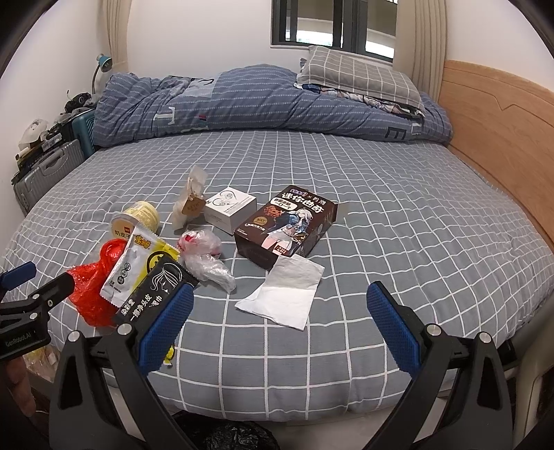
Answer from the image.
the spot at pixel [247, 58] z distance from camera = 95.0cm.
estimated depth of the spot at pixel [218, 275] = 25.7cm.
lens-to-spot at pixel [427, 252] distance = 32.6cm.
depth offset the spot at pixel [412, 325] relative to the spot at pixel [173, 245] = -26.1cm.
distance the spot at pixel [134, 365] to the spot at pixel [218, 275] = 21.6cm.
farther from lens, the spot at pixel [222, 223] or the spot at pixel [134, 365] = The spot at pixel [222, 223].
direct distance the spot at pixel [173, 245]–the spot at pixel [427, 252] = 45.2cm.
